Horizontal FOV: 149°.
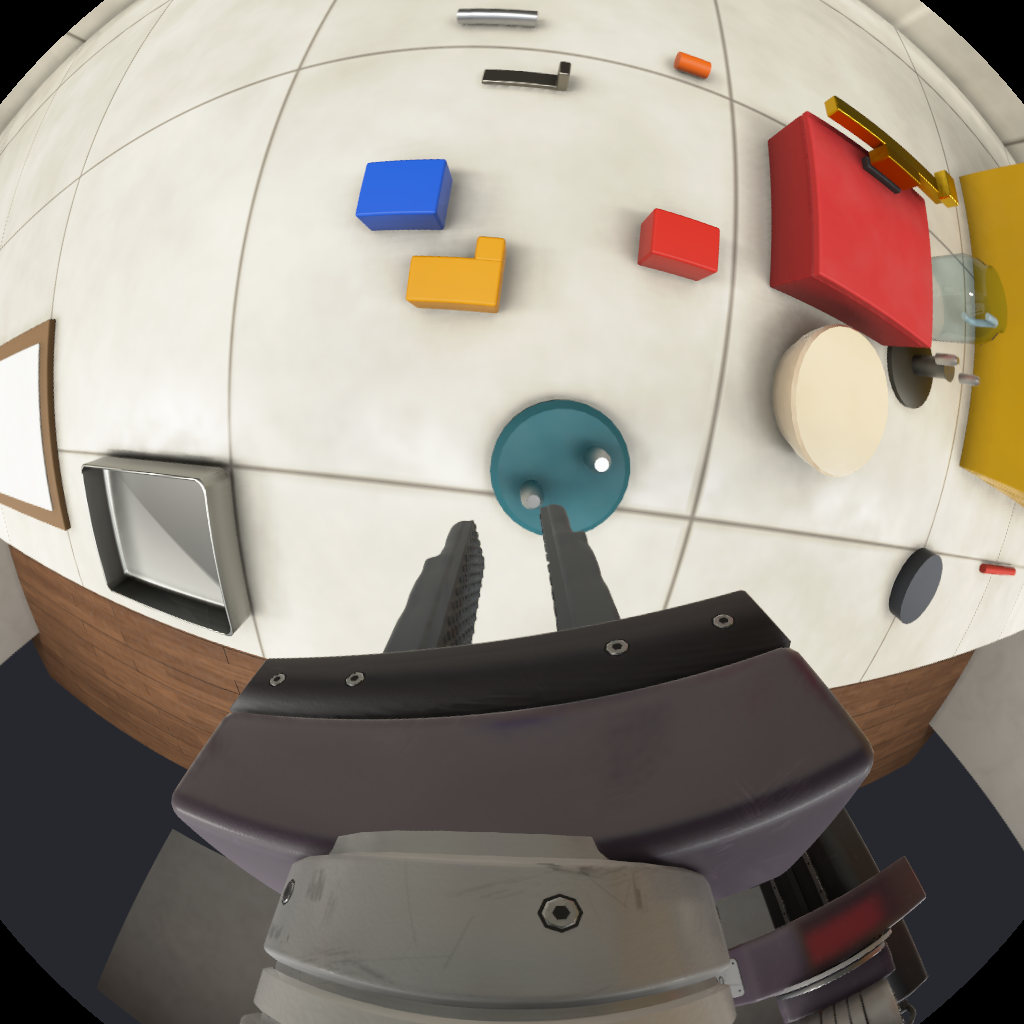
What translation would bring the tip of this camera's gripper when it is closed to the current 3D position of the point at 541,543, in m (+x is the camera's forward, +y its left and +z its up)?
(0.085, -0.021, -0.010)

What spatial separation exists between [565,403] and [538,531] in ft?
0.274

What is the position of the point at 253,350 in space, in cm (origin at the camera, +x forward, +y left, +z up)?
(22.4, 18.5, 11.5)

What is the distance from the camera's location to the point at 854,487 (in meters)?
0.255

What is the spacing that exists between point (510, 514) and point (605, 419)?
0.085 metres

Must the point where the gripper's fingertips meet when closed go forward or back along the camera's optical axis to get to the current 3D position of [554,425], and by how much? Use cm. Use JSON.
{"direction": "forward", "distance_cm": 4.6}

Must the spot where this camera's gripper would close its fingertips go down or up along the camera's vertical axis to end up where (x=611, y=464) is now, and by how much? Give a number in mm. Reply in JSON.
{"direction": "up", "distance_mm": 41}

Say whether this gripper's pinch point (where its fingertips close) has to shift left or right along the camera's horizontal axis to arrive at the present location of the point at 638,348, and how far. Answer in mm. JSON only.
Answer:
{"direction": "right", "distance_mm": 80}

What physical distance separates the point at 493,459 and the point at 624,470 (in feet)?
0.270

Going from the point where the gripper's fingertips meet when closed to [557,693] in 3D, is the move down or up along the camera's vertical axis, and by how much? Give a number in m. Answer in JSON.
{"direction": "down", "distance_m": 0.017}

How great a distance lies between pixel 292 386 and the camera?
0.767ft

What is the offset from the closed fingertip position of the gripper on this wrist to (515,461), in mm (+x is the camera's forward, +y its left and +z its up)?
(53, -2, 42)

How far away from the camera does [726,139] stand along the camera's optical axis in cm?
16.6

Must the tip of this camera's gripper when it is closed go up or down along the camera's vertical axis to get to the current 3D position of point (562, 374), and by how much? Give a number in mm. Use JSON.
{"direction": "up", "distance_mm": 97}

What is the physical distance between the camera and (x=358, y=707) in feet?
0.200

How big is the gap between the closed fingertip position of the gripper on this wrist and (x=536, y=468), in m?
0.069

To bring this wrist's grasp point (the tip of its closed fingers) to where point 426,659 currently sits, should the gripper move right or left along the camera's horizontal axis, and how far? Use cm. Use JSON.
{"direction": "left", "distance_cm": 1.6}

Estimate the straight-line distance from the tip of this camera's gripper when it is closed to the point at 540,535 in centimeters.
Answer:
8.6

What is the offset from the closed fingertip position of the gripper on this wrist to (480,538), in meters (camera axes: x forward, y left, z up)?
(0.084, 0.021, -0.007)

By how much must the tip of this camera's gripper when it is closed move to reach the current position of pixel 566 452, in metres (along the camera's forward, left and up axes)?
(0.051, -0.033, 0.048)
